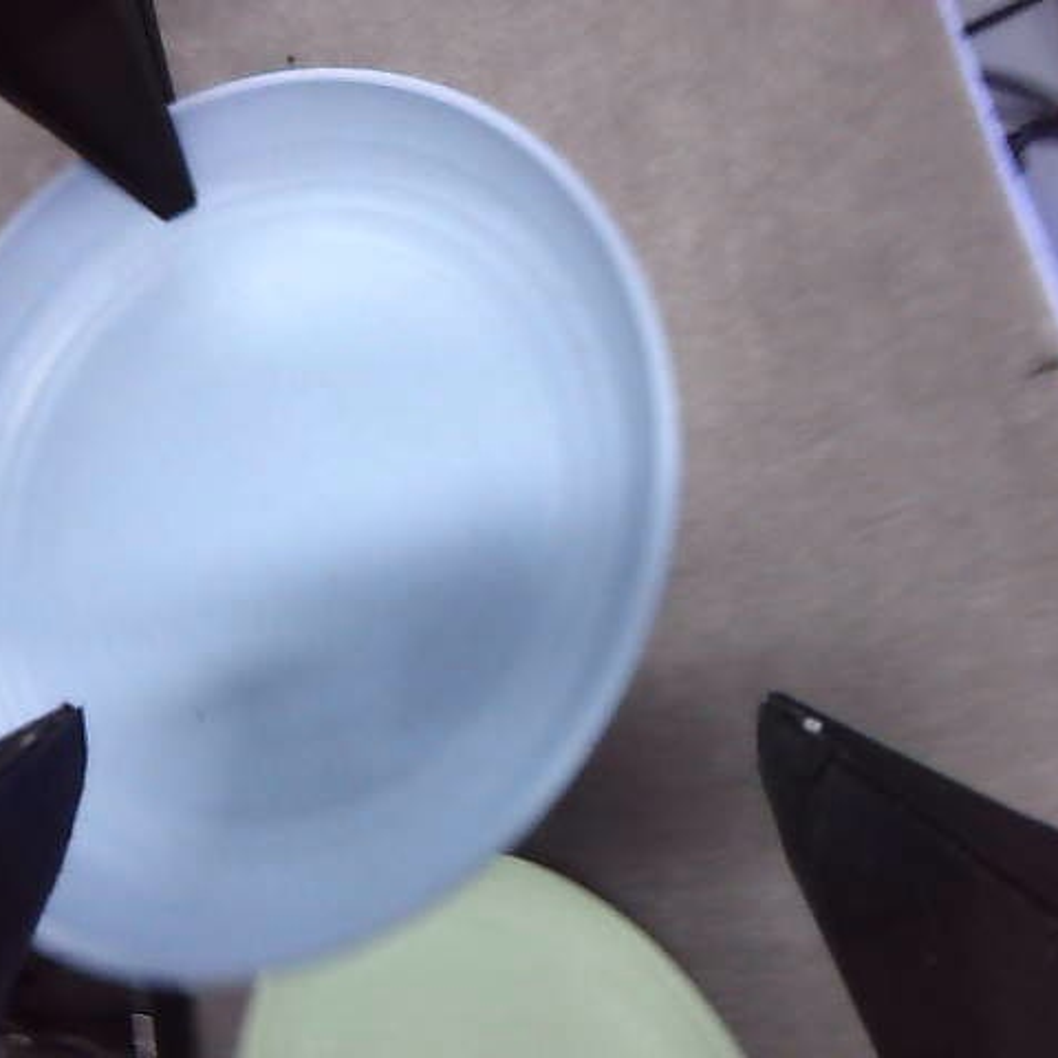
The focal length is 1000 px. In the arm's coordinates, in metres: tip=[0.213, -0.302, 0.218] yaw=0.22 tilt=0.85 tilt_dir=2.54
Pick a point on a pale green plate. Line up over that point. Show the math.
Pale green plate: pixel (523, 968)
Where the gripper would land: (860, 742)
Error right in the image ≈ -0.111 m
Error up in the image ≈ -0.072 m
Image right, in the arm's axes = (cos(yaw), sin(yaw)) = (cos(0.22), sin(0.22)) = (0.976, 0.218)
Image up, in the arm's axes = (-sin(yaw), cos(yaw)) = (-0.218, 0.976)
Move = error right × image right + error up × image up = -0.111 × (0.976, 0.218) + (-0.072) × (-0.218, 0.976) = (-0.093, -0.094) m
Target = tip + move = (0.213, -0.302) + (-0.093, -0.094) = (0.120, -0.396) m
Length of the move = √((-0.093)² + (-0.094)²) = 0.132 m
Lined up before the move (within 0.02 m)? 0.132 ≥ 0.02, so no
